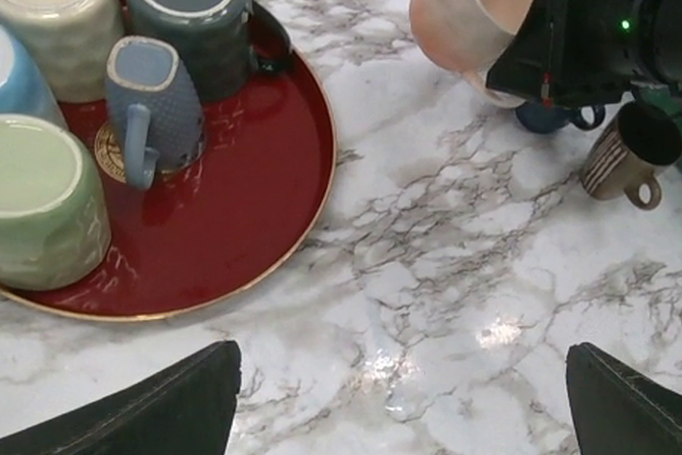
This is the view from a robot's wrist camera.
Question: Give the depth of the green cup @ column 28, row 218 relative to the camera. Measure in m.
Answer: 0.331 m

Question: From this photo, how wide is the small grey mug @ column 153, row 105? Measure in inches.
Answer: 2.5 in

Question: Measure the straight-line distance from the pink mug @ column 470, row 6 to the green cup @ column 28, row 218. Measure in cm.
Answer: 30.7 cm

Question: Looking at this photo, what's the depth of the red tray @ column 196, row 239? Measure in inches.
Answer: 17.6 in

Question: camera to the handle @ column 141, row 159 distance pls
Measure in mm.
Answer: 399 mm

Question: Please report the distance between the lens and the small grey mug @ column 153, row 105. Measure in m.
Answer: 0.391 m

